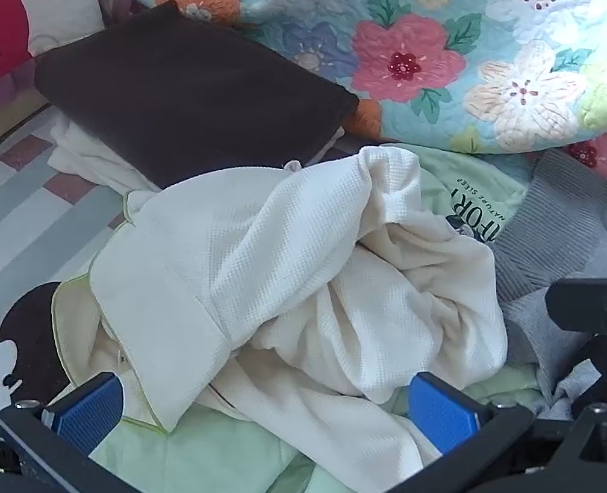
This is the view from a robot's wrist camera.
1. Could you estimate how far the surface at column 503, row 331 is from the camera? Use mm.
Estimated at 370 mm.
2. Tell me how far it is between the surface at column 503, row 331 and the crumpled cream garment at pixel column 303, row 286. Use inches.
Roughly 7.7 in.
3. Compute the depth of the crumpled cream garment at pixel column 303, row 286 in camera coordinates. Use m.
0.314 m, roughly.
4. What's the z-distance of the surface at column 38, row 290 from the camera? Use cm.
Roughly 41.1 cm from the viewpoint.
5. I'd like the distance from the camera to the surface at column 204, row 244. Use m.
I'd estimate 0.307 m.
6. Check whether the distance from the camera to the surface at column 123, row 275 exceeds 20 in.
No.
